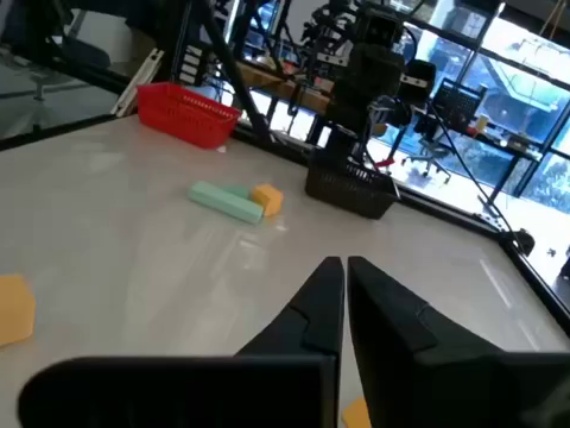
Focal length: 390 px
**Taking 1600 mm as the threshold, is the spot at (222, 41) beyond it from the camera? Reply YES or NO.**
NO

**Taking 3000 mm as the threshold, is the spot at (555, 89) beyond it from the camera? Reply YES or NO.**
YES

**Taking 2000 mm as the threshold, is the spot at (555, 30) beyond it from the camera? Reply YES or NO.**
YES

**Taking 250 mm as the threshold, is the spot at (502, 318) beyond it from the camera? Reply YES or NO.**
YES

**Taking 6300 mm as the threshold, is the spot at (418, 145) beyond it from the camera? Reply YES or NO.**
NO

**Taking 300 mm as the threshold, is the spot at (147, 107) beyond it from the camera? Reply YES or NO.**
YES

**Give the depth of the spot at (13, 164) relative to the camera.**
~417 mm

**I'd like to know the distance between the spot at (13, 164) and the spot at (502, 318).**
~585 mm

